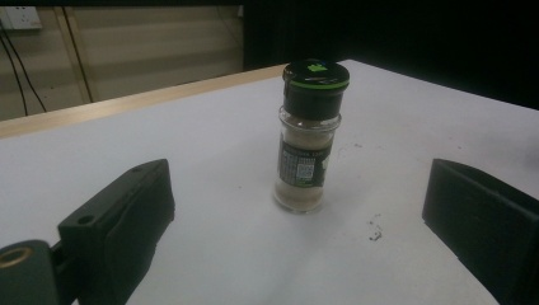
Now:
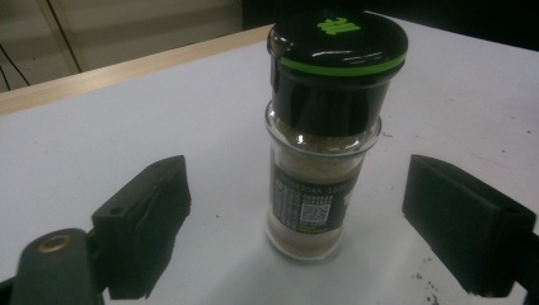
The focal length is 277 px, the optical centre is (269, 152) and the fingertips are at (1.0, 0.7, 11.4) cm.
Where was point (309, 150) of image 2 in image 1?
[302, 128]
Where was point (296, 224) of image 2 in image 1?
[294, 180]
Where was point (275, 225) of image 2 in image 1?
[280, 186]
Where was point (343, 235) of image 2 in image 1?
[324, 198]
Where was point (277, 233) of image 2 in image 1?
[281, 192]
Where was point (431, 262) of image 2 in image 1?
[380, 216]
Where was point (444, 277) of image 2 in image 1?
[386, 223]
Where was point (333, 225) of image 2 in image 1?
[316, 183]
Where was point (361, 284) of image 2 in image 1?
[334, 224]
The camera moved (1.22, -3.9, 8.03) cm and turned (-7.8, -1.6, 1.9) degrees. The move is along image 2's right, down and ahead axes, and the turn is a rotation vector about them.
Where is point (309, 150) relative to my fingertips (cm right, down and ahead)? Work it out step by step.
Match in image 1: (302, 128)
Lens distortion: small
Corrected for the turn = (302, 128) rotated by (7.8, 1.6, -1.9) degrees = (309, 88)
Disparity in y = 88 - 150 = -62 px
Pixels from centre = 88 - 152 = -64 px
Depth = (focal length × move down - pixels from centre × move ahead) / disparity = (277 × (-3.9) - (-64) × 8.03) / (-62) = (-1080.3 - (-513.92)) / (-62) = -566.38 / (-62) = 9.1 cm
Right of the camera = (x - centre x) × depth / focal length = (309 - 269) × 9.1 / 277 = 1.3 cm
Down from the camera = (y - centre y) × depth / focal length = (150 - 152) × 9.1 / 277 = -0.1 cm
From the fingertips = (right, down, depth) - fingertips = (1.3, -0.1, 9.1) - (1.0, 0.7, 11.4) = (0.3, -0.8, -2.3) cm
Would closing now pinch that exact spot? maybe
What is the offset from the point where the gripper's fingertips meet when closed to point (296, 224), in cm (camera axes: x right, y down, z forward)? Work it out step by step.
Match in image 1: (294, 180)
Lens distortion: small
Corrected for the turn = (294, 180) rotated by (7.8, 1.6, -1.9) degrees = (302, 141)
Disparity in y = 141 - 224 = -83 px
Pixels from centre = 141 - 152 = -11 px
Depth = (focal length × move down - pixels from centre × move ahead) / disparity = (277 × (-3.9) - (-11) × 8.03) / (-83) = (-1080.3 - (-88.33)) / (-83) = -991.97 / (-83) = 12.0 cm
Right of the camera = (x - centre x) × depth / focal length = (296 - 269) × 12.0 / 277 = 1.2 cm
Down from the camera = (y - centre y) × depth / focal length = (224 - 152) × 12.0 / 277 = 3.1 cm
From the fingertips = (right, down, depth) - fingertips = (1.2, 3.1, 12.0) - (1.0, 0.7, 11.4) = (0.2, 2.4, 0.6) cm
Would closing now pinch that exact spot? no
